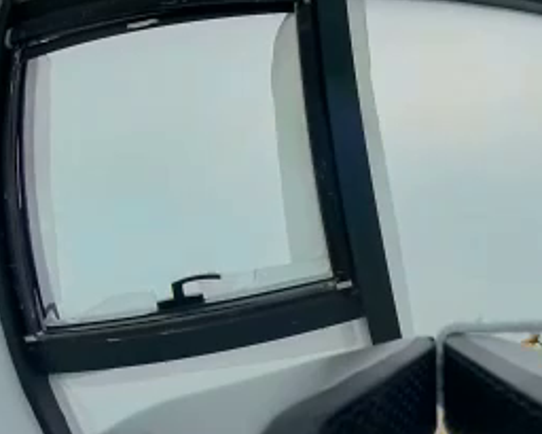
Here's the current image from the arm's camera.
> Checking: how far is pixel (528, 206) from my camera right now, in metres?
It's roughly 0.768 metres from the lens.
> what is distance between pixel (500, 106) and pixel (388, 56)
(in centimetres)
Straight line: 40.2 centimetres.
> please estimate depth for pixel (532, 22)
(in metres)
Approximately 0.742 metres.
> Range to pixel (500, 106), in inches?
Somewhere near 30.2 inches.
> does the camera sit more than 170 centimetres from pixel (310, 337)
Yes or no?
No
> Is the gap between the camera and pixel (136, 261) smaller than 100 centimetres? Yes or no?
Yes
